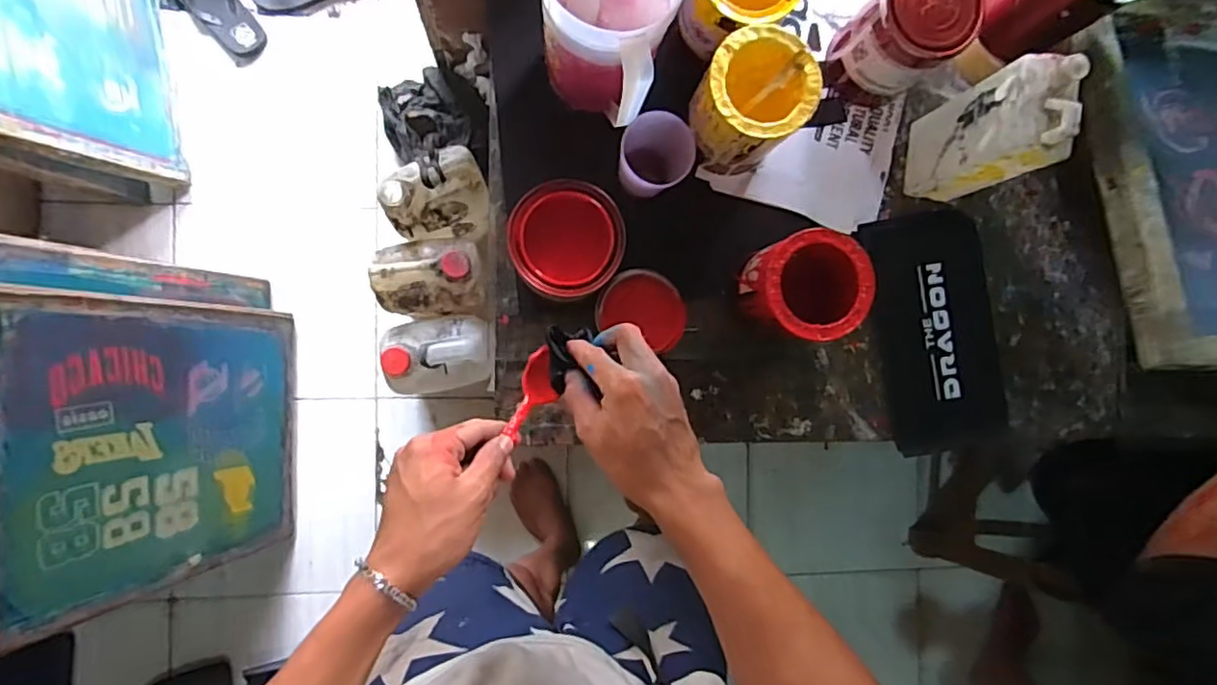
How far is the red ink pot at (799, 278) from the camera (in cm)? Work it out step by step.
Opposite edges: (738, 286), (876, 286)
Actual size: about 15.3 cm
Size in the image = 876 - 738 = 138 px
Focal length: about 630 px
Distance = focal length * actual size / size in the image = 630 * 15.3 / 138 = 69.8 cm
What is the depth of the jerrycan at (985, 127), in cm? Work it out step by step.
Opposite edges: (905, 166), (1082, 103)
Actual size: about 20.2 cm
Size in the image = sqrt((1082 - 905)^2 + (166 - 103)^2) = 188 px
Distance = focal length * actual size / size in the image = 630 * 20.2 / 188 = 67.7 cm
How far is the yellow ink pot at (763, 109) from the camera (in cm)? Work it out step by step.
Opposite edges: (753, 25), (753, 168)
Actual size: about 15.7 cm
Size in the image = 168 - 25 = 143 px
Distance = focal length * actual size / size in the image = 630 * 15.7 / 143 = 69.2 cm
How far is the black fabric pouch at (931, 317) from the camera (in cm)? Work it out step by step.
Opposite edges: (913, 212), (955, 447)
Actual size: about 29.6 cm
Size in the image = sqrt((955 - 913)^2 + (447 - 212)^2) = 239 px
Distance = focal length * actual size / size in the image = 630 * 29.6 / 239 = 78.0 cm
